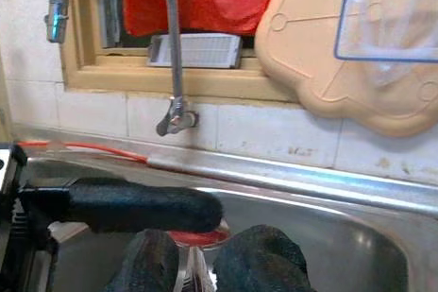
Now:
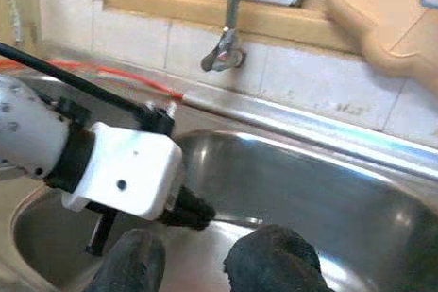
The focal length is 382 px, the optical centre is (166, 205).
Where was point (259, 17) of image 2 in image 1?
[204, 81]
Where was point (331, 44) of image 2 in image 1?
[272, 97]
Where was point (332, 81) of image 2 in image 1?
[279, 129]
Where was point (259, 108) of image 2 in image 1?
[218, 161]
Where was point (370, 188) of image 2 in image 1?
[329, 224]
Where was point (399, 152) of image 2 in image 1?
[352, 185]
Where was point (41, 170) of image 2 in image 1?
moved
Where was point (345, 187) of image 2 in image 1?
[307, 226]
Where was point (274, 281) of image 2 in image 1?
on the gripper
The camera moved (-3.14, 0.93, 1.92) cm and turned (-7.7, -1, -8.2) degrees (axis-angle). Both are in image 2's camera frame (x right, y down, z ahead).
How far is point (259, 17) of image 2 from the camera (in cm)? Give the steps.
In image 1: (204, 81)
Lens distortion: small
With the camera's turn undone = (204, 81) rotated by (7.7, 1, 8.2) degrees = (235, 29)
Parallax in x = 235 - 259 = -24 px
Pixels from centre = 235 - 166 = 69 px
Depth = (focal length * move right - pixels from centre * move ahead) / parallax = (382 * (-3.14) - 69 * 1.92) / (-24) = (-1199.48 - 132.48) / (-24) = -1331.96 / (-24) = 55.5 cm
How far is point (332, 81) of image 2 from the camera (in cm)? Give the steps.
In image 1: (279, 129)
Lens distortion: small
With the camera's turn undone = (279, 129) rotated by (7.7, 1, 8.2) degrees = (304, 92)
Parallax in x = 304 - 332 = -28 px
Pixels from centre = 304 - 166 = 138 px
Depth = (focal length * move right - pixels from centre * move ahead) / parallax = (382 * (-3.14) - 138 * 1.92) / (-28) = (-1199.48 - 264.96) / (-28) = -1464.44 / (-28) = 52.3 cm
